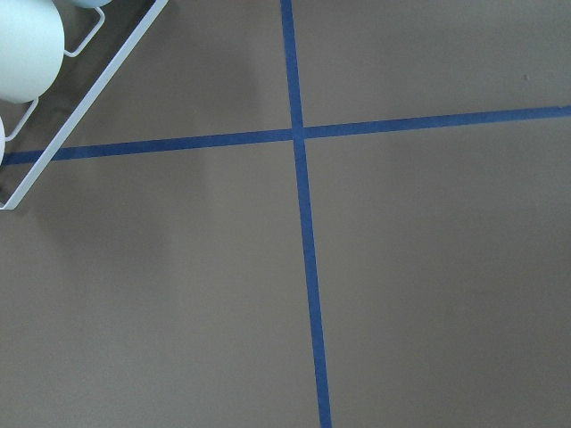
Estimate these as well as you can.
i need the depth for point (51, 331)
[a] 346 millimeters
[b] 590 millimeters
a
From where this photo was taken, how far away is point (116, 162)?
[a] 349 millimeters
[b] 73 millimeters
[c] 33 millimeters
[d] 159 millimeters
a
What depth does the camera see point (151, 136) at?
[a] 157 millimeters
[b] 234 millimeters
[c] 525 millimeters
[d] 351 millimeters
d
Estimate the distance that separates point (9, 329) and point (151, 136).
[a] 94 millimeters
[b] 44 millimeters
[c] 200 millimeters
c
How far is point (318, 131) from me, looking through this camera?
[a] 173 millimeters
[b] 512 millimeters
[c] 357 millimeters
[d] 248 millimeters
c
